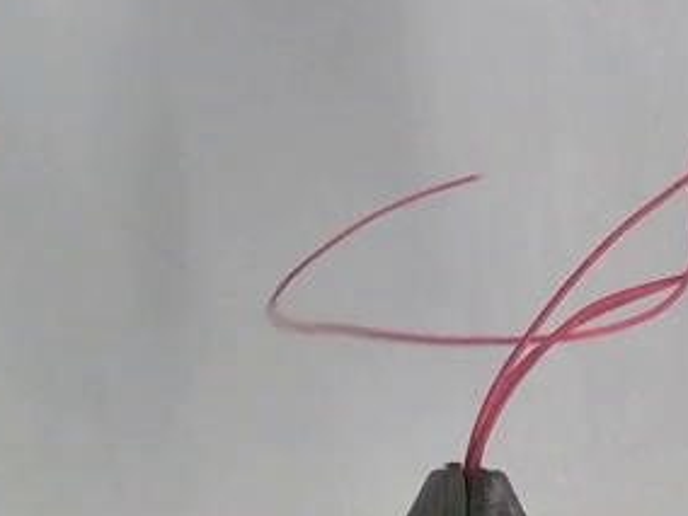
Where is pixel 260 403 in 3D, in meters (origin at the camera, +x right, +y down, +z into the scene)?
(-0.025, 0.044, 0.287)

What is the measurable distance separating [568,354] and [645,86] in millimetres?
88

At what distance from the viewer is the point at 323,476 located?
0.288 m

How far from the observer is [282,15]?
0.289 metres

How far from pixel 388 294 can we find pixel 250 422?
0.186 ft

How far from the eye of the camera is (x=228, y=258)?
0.944 feet

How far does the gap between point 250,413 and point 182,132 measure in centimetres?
8.4

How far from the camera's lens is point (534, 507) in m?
0.292

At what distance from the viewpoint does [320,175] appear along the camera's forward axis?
11.39 inches

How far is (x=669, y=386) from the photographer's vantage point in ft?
0.965

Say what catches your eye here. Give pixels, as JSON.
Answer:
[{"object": "pinkish-red cable", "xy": [483, 427]}]

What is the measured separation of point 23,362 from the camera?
0.284 m

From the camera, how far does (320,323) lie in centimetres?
28.9

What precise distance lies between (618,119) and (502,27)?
0.046 m

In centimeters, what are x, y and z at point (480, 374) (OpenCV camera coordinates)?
(4.3, 3.6, 29.1)
